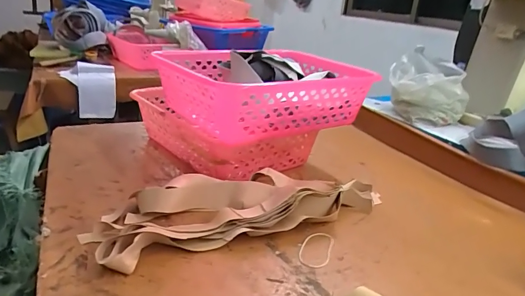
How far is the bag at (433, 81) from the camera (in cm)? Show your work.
Edges: (423, 46), (423, 121)
Actual size ≈ 22.4 cm
Apparent size = 121 - 46 = 75 px
Focal length ≈ 380 px
Distance = focal length · actual size / apparent size = 380 · 22.4 / 75 = 113.5 cm
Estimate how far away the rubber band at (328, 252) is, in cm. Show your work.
Edges: (316, 232), (316, 268)
Actual size ≈ 5.8 cm
Apparent size = 268 - 232 = 36 px
Distance = focal length · actual size / apparent size = 380 · 5.8 / 36 = 61.2 cm
